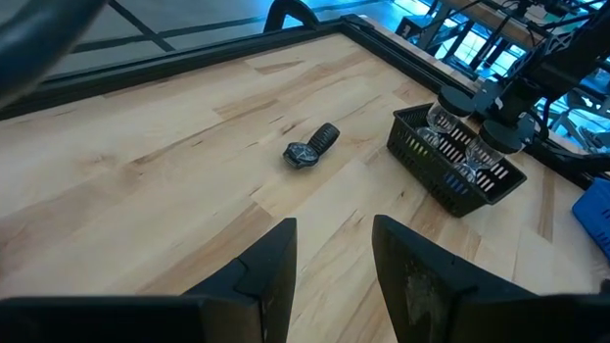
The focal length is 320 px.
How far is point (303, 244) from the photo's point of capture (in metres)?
0.284

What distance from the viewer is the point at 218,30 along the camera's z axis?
2355 mm

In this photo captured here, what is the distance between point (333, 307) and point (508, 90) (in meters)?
0.515

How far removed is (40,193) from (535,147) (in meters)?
0.691

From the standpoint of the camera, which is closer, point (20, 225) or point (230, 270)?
point (230, 270)

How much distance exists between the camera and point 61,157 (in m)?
0.265

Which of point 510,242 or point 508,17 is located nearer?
point 510,242

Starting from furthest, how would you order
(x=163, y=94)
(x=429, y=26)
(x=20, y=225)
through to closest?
(x=429, y=26) → (x=163, y=94) → (x=20, y=225)

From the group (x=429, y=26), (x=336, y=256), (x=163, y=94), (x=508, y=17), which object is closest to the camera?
(x=336, y=256)

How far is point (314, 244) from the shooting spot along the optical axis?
287mm

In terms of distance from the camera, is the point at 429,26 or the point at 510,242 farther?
the point at 429,26

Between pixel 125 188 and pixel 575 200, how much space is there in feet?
2.092

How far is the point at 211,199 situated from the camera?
0.286 metres

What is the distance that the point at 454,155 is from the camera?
445 mm

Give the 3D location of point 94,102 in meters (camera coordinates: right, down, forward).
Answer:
(-0.211, -0.069, 0.318)

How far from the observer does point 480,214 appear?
398 millimetres

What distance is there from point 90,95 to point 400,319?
1.170 feet

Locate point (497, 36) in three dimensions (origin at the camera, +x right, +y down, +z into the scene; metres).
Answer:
(0.965, -0.673, 1.561)

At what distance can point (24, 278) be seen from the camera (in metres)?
0.200

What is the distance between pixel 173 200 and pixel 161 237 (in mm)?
37

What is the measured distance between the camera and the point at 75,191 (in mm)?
250

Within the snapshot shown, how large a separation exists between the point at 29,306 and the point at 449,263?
0.072 meters

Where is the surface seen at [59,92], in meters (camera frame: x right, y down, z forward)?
(-0.231, -0.074, 0.298)
